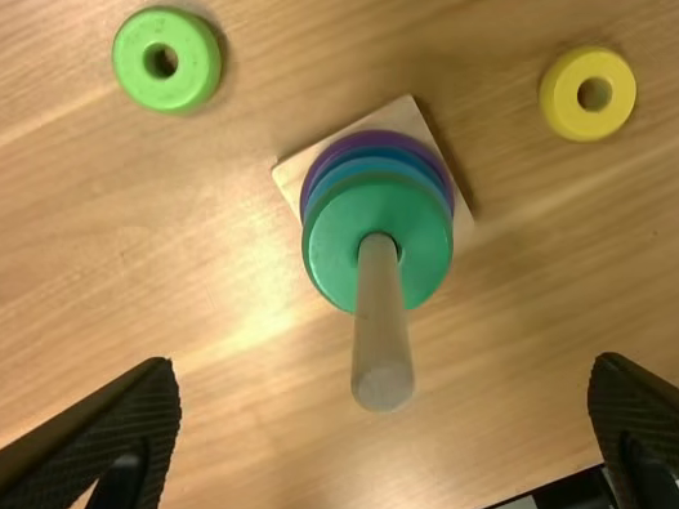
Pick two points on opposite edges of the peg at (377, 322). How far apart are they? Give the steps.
Actual size: about 1.3 cm
Edge pixels: (354, 322), (406, 322)
Size in the image = 406 - 354 = 52 px
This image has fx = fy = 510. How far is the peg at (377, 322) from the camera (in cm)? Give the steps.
Depth = focal length * actual size / size in the image = 510 * 1.3 / 52 = 12.8 cm
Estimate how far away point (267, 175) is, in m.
0.283
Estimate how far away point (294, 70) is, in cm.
27.0
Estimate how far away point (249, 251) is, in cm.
29.4
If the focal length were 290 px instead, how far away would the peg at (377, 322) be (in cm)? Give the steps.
Depth = focal length * actual size / size in the image = 290 * 1.3 / 52 = 7.2 cm
